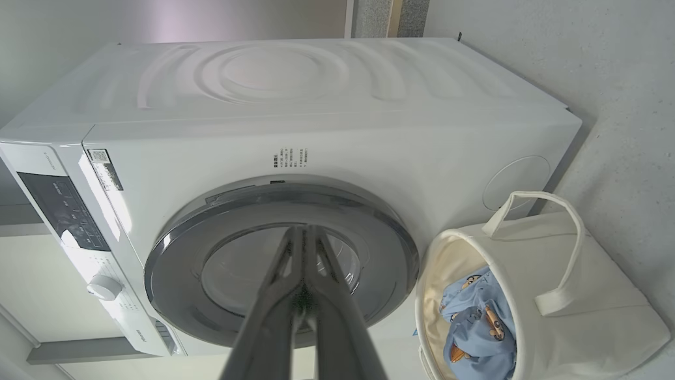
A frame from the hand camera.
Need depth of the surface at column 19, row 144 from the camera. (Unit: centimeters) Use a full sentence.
The range from the camera to the surface at column 19, row 144 is 36.3 centimeters.
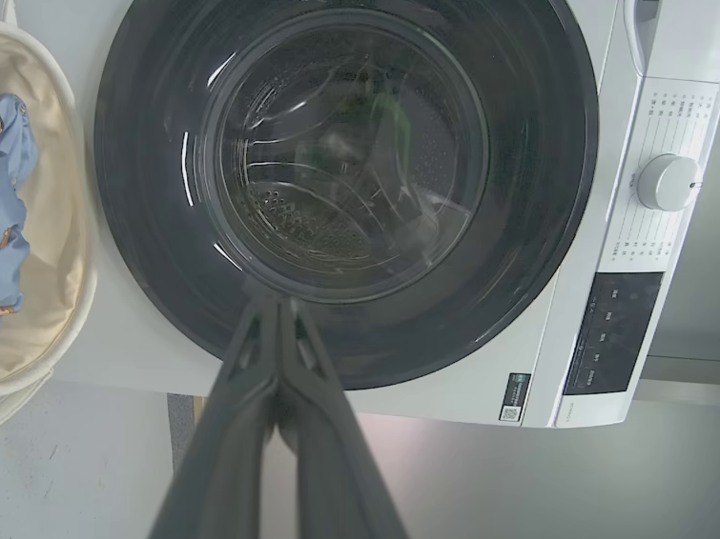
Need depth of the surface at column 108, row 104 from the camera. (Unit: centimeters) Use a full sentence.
The range from the camera to the surface at column 108, row 104 is 43.5 centimeters.
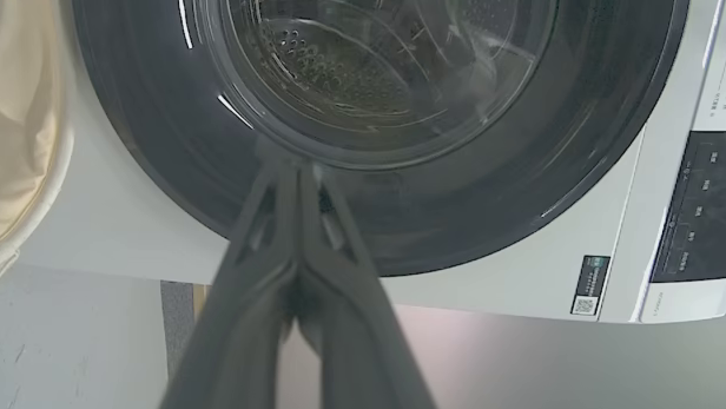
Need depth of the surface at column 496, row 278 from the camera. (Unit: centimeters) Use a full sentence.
The range from the camera to the surface at column 496, row 278 is 59.1 centimeters.
